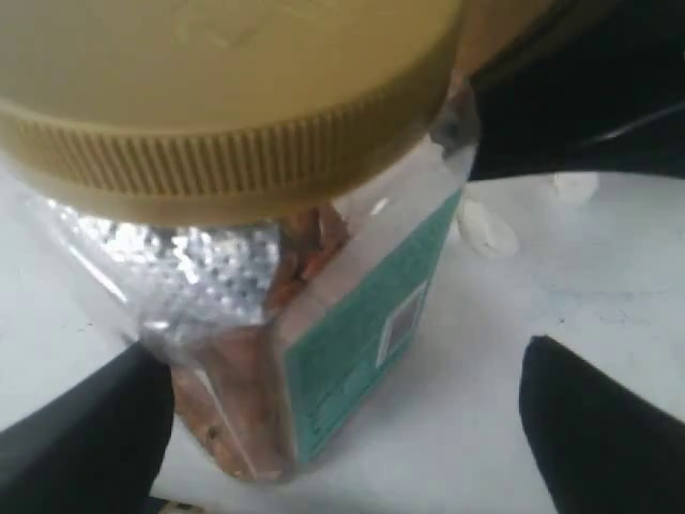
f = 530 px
Is the gap between the camera and the spot at (x=476, y=200) smaller than 20 inches? Answer yes or no.
yes

Estimate depth: the spot at (x=438, y=495).
~7.3 inches

For the log: distance between the spot at (x=438, y=495) and the spot at (x=558, y=426)?
~3.9 inches

I'm trying to figure out if the spot at (x=574, y=211) or the spot at (x=443, y=316) is closer to the camera. Which?
the spot at (x=443, y=316)

Please tell me the depth of the spot at (x=419, y=384) as seen from the camera.
~8.3 inches

